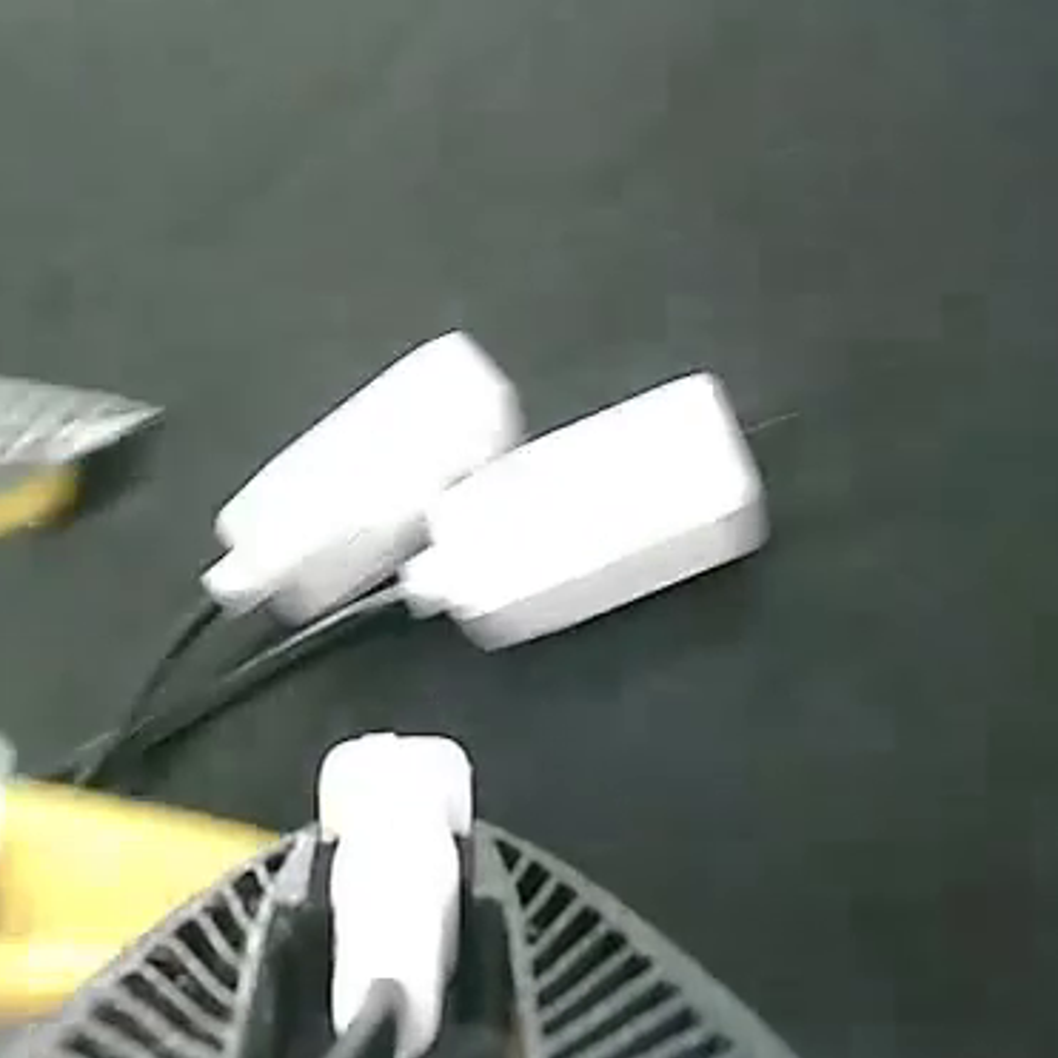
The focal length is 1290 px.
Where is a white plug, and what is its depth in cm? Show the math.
Location: (392, 802)
Opposite edges: (329, 898), (463, 898)
Span in pixels = 463 − 329 = 134 px
Actual span ≈ 1.2 cm
Depth = focal length × actual span ÷ span in pixels = 1290 × 1.2 ÷ 134 = 11.6 cm
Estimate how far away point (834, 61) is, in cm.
26.9
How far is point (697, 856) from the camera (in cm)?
21.2
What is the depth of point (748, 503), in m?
0.221
